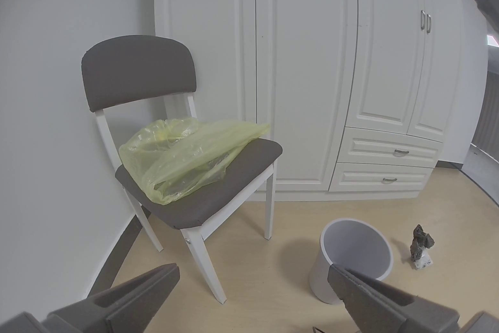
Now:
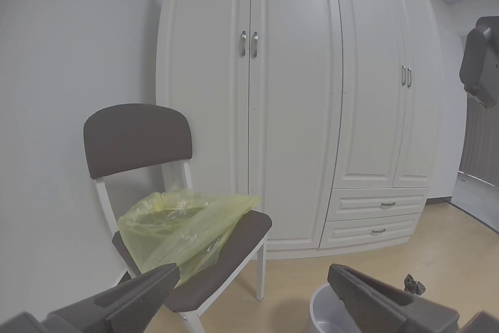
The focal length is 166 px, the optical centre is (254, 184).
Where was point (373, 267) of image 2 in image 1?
[381, 216]
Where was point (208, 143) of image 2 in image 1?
[213, 75]
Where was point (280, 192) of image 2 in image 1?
[290, 127]
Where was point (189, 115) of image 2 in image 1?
[192, 46]
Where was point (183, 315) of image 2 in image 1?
[186, 236]
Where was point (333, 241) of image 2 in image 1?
[342, 185]
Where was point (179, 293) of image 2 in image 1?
[181, 208]
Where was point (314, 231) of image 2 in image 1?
[324, 172]
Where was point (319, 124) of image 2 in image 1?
[333, 55]
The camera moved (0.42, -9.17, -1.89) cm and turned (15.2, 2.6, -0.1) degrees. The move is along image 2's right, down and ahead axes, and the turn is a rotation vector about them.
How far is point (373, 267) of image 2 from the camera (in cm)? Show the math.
In image 1: (381, 216)
Lens distortion: too large to triangulate
Depth ≈ 78.5 cm
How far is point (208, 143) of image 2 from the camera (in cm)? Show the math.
In image 1: (213, 75)
Lens distortion: too large to triangulate
Depth ≈ 67.0 cm
